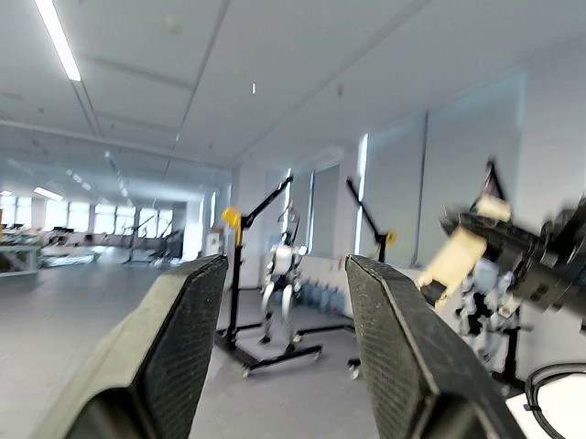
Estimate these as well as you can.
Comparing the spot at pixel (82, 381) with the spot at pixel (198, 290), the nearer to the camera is the spot at pixel (82, 381).
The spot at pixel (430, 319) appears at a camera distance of 6.1 centimetres.
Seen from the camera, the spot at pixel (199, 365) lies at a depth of 7.8 centimetres.
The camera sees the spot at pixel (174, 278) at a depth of 7.2 centimetres.
